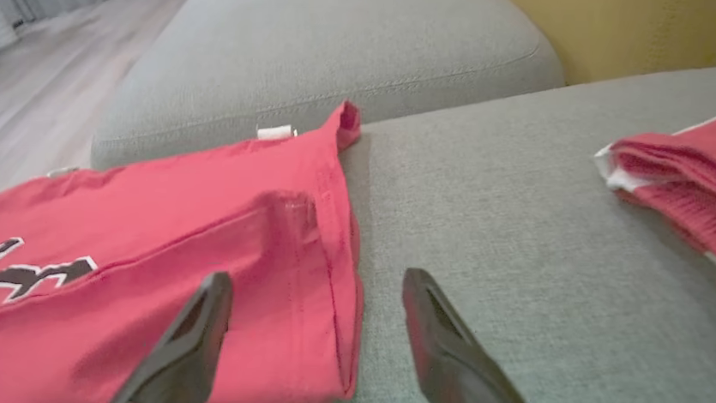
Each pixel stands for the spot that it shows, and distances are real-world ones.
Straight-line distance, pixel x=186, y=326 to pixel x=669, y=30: 49.9cm.
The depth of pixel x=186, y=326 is 8.5cm.
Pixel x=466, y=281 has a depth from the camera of 17.5cm.
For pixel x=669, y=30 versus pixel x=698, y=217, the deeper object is pixel x=669, y=30.
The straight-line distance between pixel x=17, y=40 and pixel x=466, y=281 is 357.2cm.
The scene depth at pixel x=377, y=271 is 18.4cm.
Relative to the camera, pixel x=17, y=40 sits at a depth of 266.1cm.
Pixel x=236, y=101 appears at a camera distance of 45.6cm.
